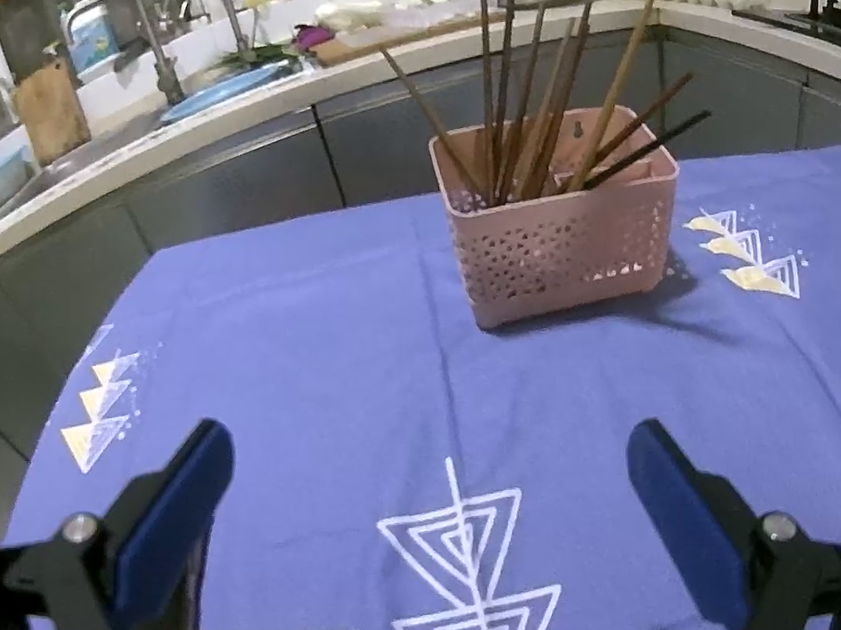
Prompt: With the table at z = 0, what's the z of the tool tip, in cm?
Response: 14.8 centimeters

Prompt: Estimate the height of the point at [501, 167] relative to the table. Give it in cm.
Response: 9.4 centimeters

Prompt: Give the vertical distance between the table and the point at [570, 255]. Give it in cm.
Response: 5.3 centimeters

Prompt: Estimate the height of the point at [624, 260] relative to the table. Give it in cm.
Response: 3.8 centimeters

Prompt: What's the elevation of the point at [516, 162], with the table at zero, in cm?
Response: 9.6 centimeters

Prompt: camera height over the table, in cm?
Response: 25.9 centimeters

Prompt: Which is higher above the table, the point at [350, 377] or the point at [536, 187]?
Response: the point at [536, 187]

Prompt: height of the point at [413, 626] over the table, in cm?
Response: 0.0 centimeters

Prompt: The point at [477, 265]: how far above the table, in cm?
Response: 6.1 centimeters

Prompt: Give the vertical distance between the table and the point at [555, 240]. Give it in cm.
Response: 6.9 centimeters

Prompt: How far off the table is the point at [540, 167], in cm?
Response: 9.7 centimeters

